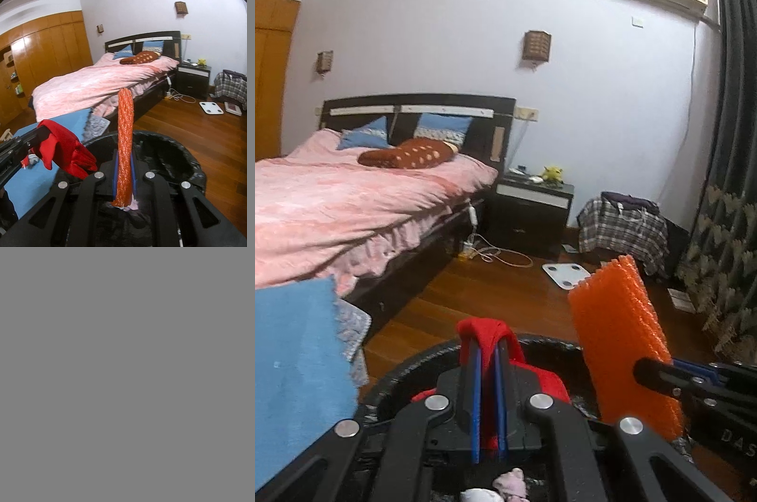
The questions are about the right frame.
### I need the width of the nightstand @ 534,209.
approx. 21.5in

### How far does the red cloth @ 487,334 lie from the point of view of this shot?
approx. 4.4in

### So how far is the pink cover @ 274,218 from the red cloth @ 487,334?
approx. 31.8in

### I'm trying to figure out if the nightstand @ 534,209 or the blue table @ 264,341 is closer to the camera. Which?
the blue table

